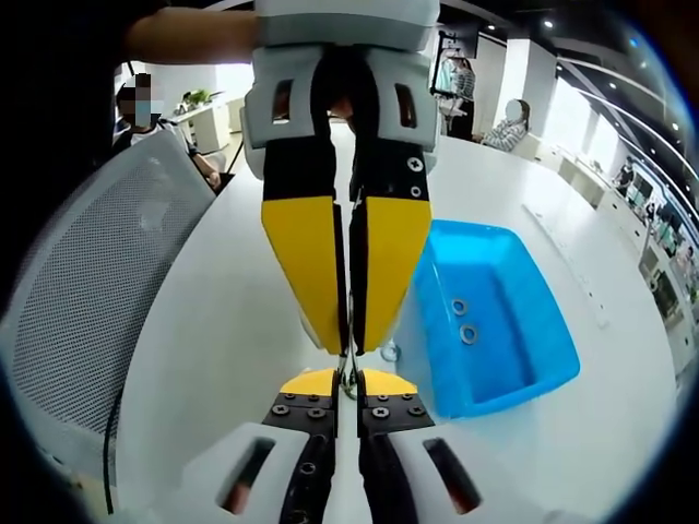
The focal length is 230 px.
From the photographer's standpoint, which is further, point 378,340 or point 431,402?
point 431,402

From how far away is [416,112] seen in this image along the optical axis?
0.229ft

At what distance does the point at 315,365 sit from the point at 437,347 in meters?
0.090

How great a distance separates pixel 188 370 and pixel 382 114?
0.214m

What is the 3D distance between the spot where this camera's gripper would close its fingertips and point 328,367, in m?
0.041

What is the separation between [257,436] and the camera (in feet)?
0.165

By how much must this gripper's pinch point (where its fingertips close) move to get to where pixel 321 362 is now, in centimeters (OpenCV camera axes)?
(-2.6, 1.0, 3.5)

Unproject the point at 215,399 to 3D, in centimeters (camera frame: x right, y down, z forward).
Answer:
(-10.1, 9.9, 13.0)

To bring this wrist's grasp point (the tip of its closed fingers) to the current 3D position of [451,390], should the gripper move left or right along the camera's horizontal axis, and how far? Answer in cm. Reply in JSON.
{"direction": "right", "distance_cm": 5.8}

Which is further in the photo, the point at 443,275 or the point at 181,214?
the point at 181,214

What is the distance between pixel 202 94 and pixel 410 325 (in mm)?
3913

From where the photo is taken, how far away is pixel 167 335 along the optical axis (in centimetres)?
15.8

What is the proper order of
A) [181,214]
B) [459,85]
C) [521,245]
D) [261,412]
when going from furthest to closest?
[459,85] > [181,214] > [521,245] > [261,412]

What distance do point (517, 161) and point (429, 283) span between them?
81.5 cm

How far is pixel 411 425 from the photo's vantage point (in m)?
0.062

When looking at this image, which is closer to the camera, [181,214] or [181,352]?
[181,352]

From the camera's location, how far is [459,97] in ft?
4.250

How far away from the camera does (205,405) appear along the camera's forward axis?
12.5cm

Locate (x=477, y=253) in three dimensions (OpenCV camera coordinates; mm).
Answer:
(137, -14, 222)

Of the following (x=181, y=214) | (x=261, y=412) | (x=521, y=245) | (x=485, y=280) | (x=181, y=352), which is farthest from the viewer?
(x=181, y=214)

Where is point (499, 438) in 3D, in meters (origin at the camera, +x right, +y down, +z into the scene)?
(0.115, 0.133, 0.113)

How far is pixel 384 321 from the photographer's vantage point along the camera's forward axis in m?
0.067

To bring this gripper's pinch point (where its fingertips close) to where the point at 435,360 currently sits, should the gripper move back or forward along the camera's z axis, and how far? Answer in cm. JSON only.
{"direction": "forward", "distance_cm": 2.7}

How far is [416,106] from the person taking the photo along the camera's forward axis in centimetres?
7.0

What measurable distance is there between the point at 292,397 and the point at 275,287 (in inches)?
5.53

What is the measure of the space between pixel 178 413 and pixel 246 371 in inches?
2.92

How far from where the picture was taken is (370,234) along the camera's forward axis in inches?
2.51
